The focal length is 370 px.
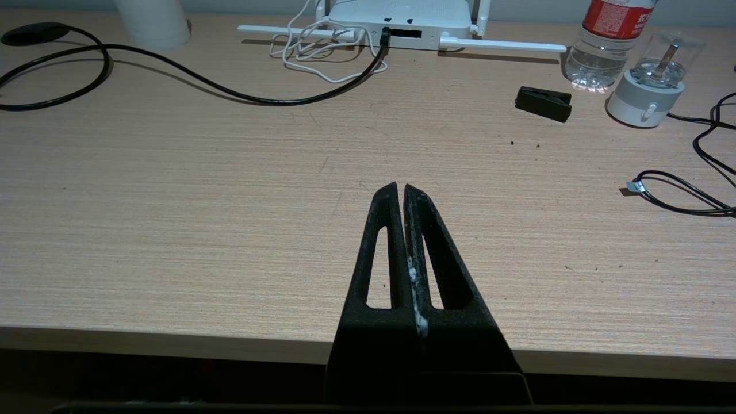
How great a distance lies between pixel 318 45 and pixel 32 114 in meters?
0.367

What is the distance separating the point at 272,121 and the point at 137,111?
165 mm

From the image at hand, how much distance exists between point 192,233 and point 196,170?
0.266 ft

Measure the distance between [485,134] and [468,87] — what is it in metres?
0.095

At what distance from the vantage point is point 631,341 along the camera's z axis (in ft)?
0.815

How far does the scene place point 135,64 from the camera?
1.679ft

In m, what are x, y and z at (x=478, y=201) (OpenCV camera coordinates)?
(0.099, -0.009, 0.338)

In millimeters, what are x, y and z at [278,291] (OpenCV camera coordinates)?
(-69, 60, 276)

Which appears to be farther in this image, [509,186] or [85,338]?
[509,186]

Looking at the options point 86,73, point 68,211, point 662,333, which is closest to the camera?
point 662,333

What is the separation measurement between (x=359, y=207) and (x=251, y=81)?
0.866ft

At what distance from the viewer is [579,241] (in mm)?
305

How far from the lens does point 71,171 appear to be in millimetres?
362

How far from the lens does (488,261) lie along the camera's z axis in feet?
0.961

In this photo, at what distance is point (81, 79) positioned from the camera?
48.1 cm

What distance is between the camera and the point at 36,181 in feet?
1.157

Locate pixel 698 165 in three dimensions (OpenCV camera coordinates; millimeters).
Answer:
(329, -45, 368)

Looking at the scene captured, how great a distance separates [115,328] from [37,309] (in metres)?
0.067

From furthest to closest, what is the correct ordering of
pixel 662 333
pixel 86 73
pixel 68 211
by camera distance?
pixel 86 73 > pixel 68 211 > pixel 662 333

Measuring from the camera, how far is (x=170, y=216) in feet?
1.069

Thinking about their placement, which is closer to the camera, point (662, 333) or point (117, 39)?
point (662, 333)

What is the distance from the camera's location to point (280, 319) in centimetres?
26.0
